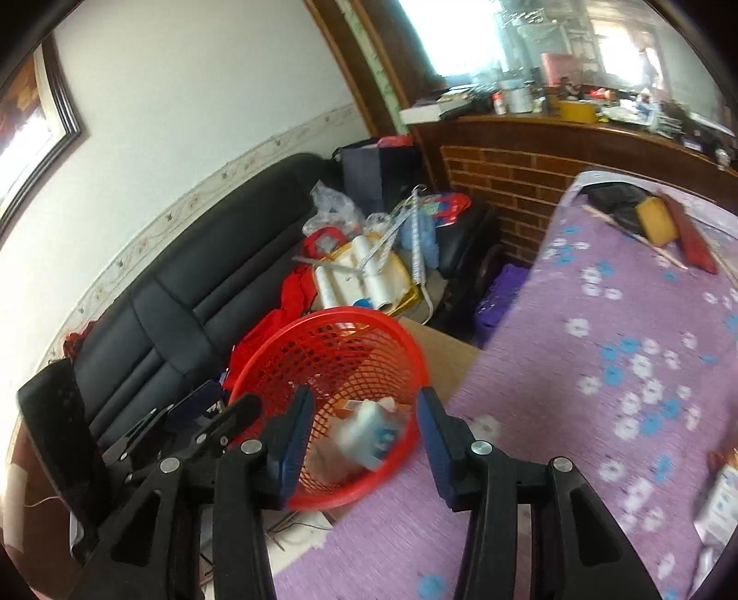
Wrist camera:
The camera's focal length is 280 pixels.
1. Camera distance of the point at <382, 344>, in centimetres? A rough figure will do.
about 31 centimetres
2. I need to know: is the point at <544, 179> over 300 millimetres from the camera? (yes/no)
yes
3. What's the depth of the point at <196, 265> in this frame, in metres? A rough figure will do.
about 0.88 metres
